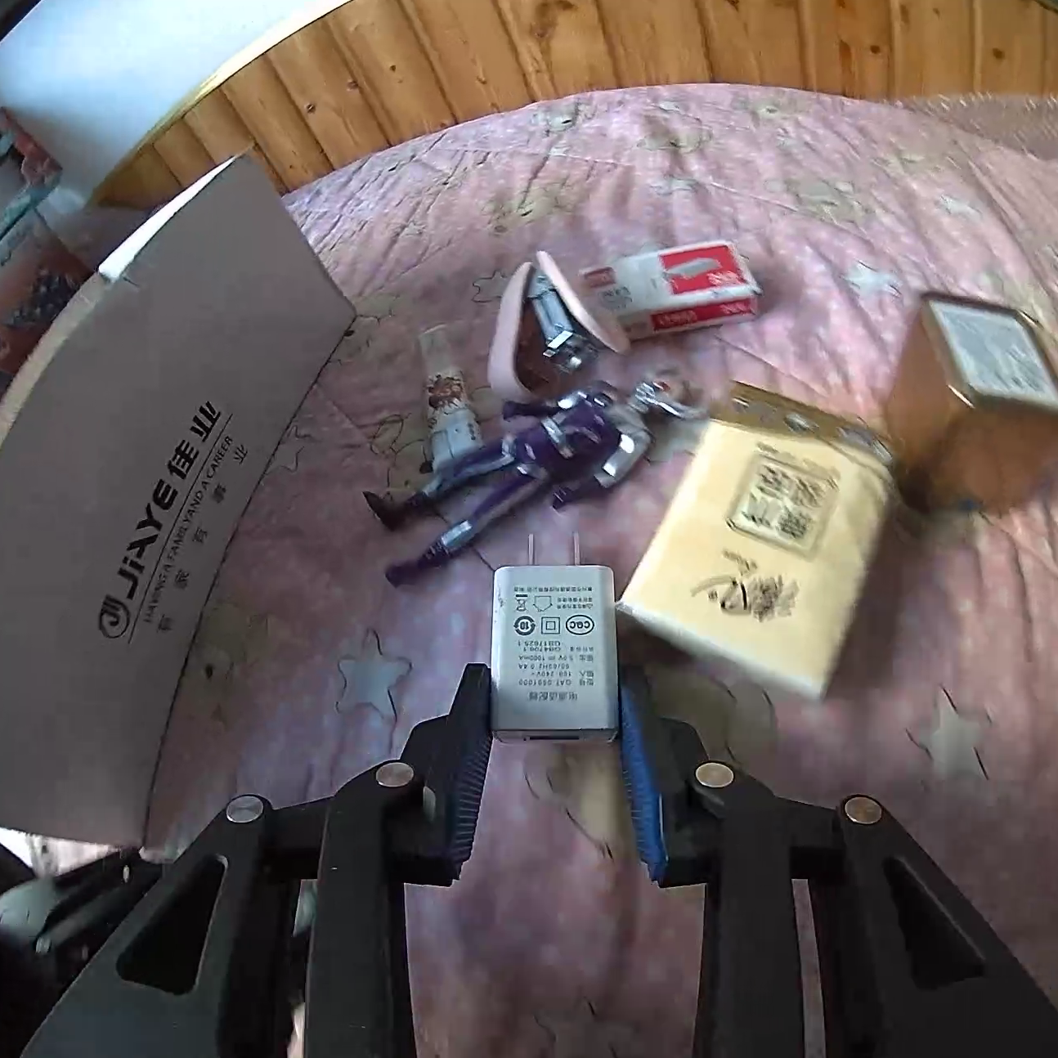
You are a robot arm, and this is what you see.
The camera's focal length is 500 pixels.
For the small tube to reach the white plug adapter, which depth direction relative to the camera is needed: farther or closer? -> closer
To get to the yellow tissue pack, which way along the depth axis does the small tube move, closer to the camera or farther from it? -> closer
Which is it in the photo: is the yellow tissue pack up or down from the pink stapler? -> down
To end up at the yellow tissue pack, does the red staple box at (676, 290) have to move farther from the camera or closer to it? -> closer
